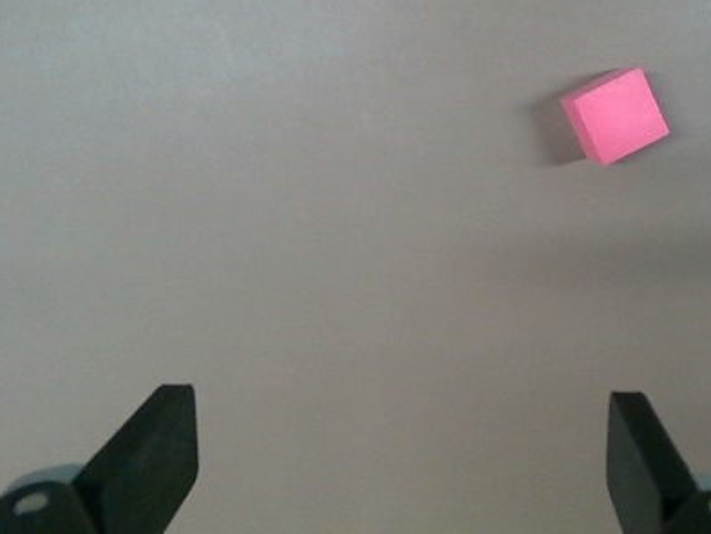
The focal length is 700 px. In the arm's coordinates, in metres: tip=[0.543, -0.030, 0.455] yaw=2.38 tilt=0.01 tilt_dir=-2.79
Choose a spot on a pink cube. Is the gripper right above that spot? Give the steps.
Pink cube: at (614, 114)
Where the gripper would land: (433, 196)
Gap right in the image ≈ 0.145 m
Gap up in the image ≈ 0.069 m
Image right, in the arm's axes = (cos(yaw), sin(yaw)) = (cos(2.38), sin(2.38)) = (-0.724, 0.690)
Image up, in the arm's axes = (-sin(yaw), cos(yaw)) = (-0.690, -0.724)
Move = gap right * image right + gap up * image up = 0.145 * (-0.724, 0.690) + 0.069 * (-0.690, -0.724) = (-0.153, 0.050) m
Target = tip + move = (0.543, -0.030) + (-0.153, 0.050) = (0.390, 0.020) m
Length of the move = sqrt((-0.153)^2 + 0.050^2) = 0.161 m
Lined up (within 0.02 m)? 0.161 >= 0.02, so no
